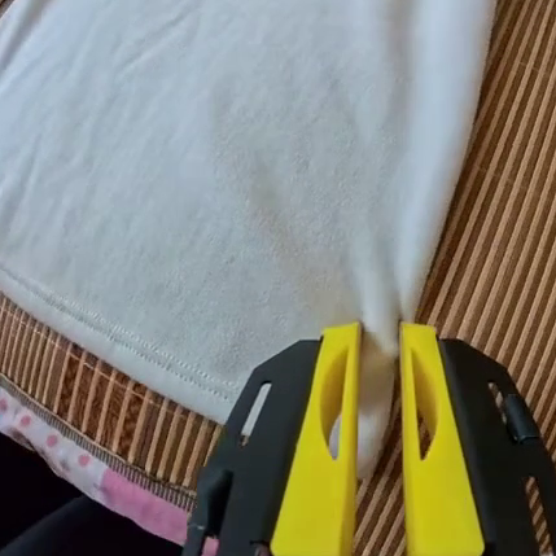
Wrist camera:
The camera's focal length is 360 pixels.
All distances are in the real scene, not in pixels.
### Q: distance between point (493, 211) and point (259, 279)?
4.1 in

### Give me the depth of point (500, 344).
5.0 in

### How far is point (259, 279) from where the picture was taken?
5.9 in

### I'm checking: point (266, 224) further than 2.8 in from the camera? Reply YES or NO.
YES

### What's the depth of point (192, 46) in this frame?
7.1 in

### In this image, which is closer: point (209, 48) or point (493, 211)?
Point (493, 211)

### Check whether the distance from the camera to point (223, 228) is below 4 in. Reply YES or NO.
NO

